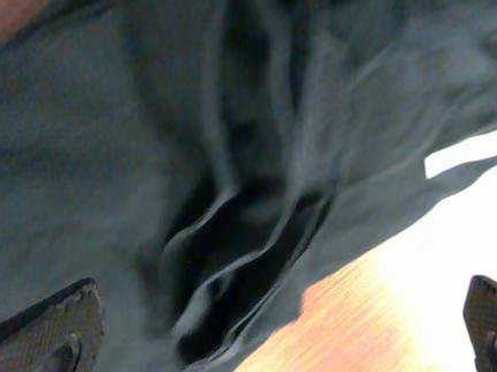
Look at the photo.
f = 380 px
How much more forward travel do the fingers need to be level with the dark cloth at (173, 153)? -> 70 mm from the fingertips.
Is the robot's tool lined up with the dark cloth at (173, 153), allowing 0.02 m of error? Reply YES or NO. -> NO
